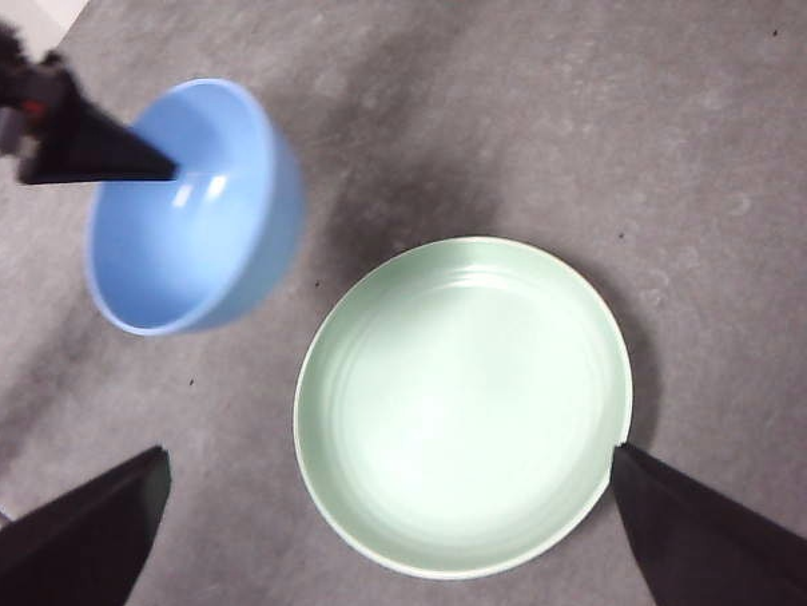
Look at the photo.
Q1. Could you tell me how far to the left or right the blue bowl seen at column 187, row 250 is from the fingers?
A1. 12.4 centimeters to the left

Q2. How close are the fingertips to the green plate seen at column 464, row 408, distance-wise?
A2. 23.7 centimeters

Q3. What's the camera's distance to the blue bowl seen at column 187, row 250?
A3. 37.0 centimeters

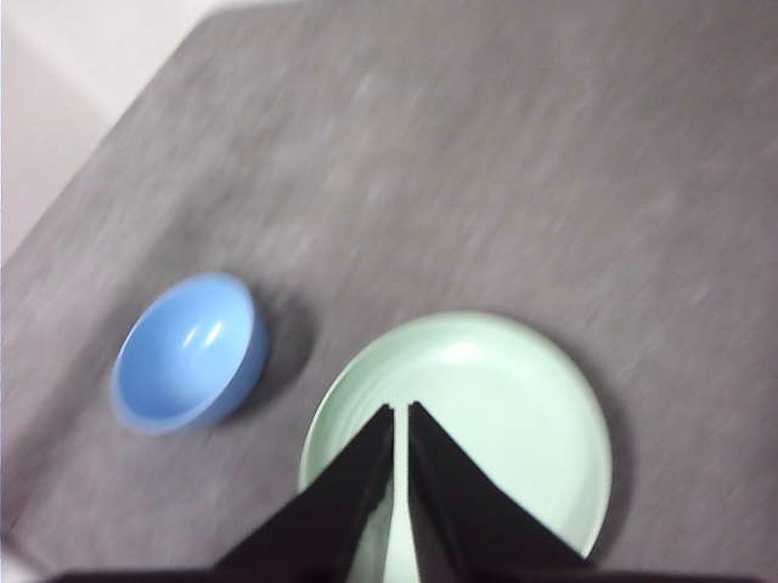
Q4. Could you tell me how far to the left or right the blue bowl seen at column 190, row 361 is from the fingers?
A4. 18.8 centimeters to the left

Q5. How close are the fingertips to the green plate seen at column 514, row 401, distance-wise?
A5. 25.7 centimeters

Q6. What's the camera's distance to the blue bowl seen at column 190, row 361?
A6. 49.4 centimeters

